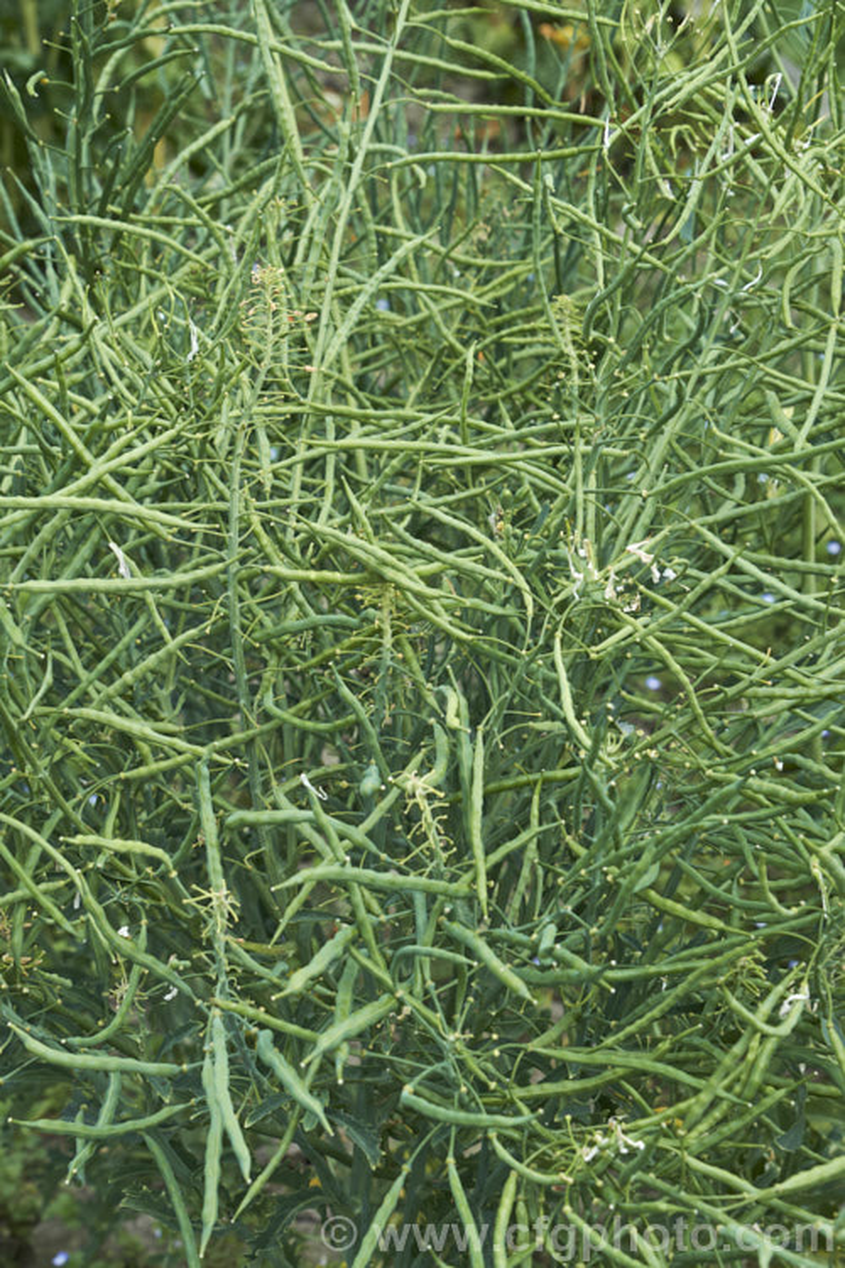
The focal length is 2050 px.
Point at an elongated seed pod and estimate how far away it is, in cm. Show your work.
Position in the image: (227, 1096)
Endpoints: (215, 1010), (247, 1182)
Span in the image = sqrt((247 - 215)^2 + (1182 - 1010)^2) = 175 px
True span ≈ 7.9 cm
Distance from the camera = focal length * true span / span in the image = 2050 * 7.9 / 175 = 92.5 cm
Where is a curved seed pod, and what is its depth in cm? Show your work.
Position in the image: (289, 1077)
Endpoints: (259, 1032), (333, 1133)
Span in the image = sqrt((333 - 259)^2 + (1133 - 1032)^2) = 125 px
True span ≈ 5.8 cm
Distance from the camera = focal length * true span / span in the image = 2050 * 5.8 / 125 = 95.1 cm
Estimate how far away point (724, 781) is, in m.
1.042
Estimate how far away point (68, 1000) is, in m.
1.212
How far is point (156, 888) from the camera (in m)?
1.150
